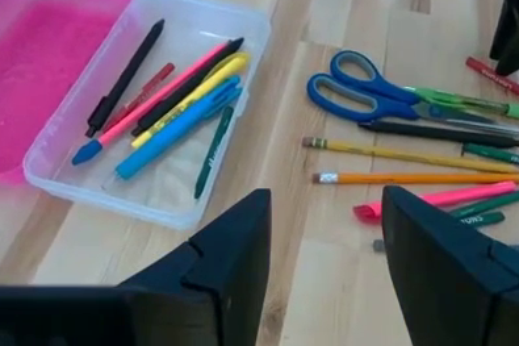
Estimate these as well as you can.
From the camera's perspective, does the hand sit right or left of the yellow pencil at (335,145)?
left
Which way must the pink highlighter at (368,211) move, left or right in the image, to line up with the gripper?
left
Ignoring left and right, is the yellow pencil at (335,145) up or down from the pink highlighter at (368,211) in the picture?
up
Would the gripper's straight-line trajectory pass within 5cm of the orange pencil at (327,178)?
no
